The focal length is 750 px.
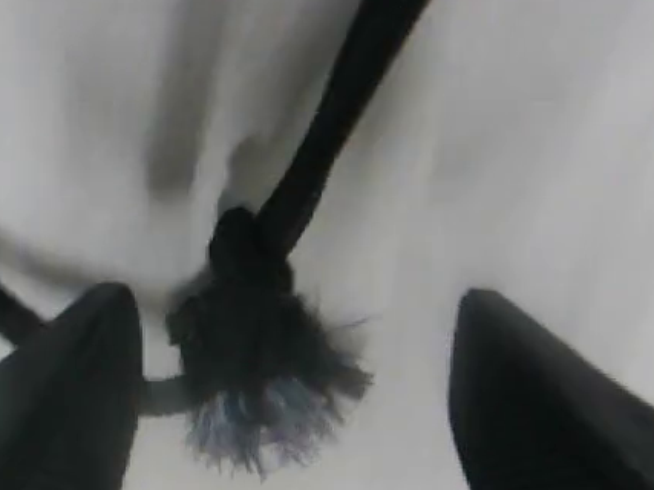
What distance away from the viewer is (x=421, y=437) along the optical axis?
0.213 meters

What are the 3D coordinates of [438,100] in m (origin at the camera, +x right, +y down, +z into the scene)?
(0.024, -0.032, 0.163)

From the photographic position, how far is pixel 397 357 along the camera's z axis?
0.199 metres

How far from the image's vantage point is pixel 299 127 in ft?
0.543

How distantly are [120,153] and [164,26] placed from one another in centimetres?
3.1

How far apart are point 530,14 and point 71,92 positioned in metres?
0.099

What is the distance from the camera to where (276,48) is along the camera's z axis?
0.510ft

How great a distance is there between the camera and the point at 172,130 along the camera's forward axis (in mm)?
164

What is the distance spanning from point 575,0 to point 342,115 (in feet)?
0.175

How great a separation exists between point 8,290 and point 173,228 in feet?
0.133

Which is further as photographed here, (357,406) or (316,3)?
(357,406)

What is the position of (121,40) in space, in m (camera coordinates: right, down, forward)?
(-0.043, -0.043, 0.154)

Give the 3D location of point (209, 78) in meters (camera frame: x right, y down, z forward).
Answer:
(-0.025, -0.036, 0.159)

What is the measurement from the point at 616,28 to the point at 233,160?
3.42 inches

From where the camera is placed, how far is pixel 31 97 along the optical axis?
0.158m

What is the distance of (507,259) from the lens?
186 mm

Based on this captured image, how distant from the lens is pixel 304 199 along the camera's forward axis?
16.5 centimetres

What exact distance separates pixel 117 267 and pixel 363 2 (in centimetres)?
8.4

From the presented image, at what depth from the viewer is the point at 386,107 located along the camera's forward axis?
16.3 cm
